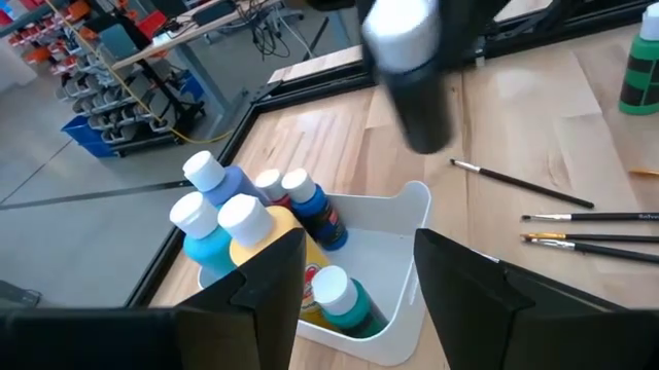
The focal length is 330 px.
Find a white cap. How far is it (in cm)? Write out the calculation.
Location: (245, 220)
Edges: (228, 200), (263, 239)
Apparent size = √((263 − 228)² + (239 − 200)²) = 52 px
Real size ≈ 3.2 cm
Distance = focal length × real size / apparent size = 330 × 3.2 / 52 = 20.3 cm
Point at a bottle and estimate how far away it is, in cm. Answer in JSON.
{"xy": [314, 211], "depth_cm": 32.0}
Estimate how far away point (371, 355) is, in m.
0.238
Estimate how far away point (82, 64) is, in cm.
242.5
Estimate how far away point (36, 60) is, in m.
2.642
